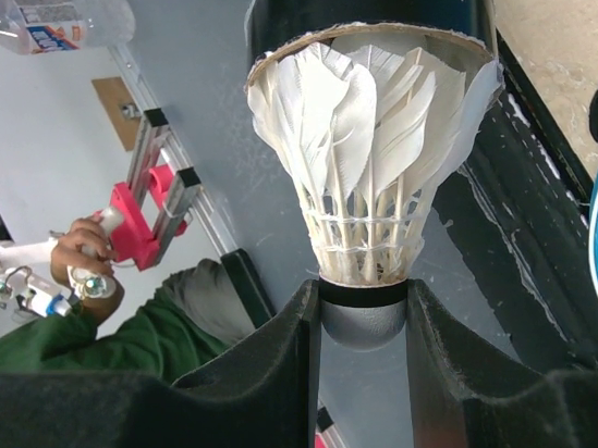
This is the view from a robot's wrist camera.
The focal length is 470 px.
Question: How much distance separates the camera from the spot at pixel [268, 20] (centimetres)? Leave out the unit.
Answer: 11.7

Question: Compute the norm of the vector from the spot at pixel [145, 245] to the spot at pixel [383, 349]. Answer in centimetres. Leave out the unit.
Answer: 61.7

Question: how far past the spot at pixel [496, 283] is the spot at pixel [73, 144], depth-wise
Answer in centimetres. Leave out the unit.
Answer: 232.3

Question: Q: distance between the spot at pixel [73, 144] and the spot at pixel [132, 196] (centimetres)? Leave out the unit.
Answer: 192.0

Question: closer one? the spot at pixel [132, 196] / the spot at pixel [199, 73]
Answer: spot at pixel [199, 73]

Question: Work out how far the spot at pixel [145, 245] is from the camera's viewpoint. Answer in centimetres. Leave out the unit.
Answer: 98.6

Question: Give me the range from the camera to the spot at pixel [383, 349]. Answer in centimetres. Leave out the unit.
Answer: 52.1

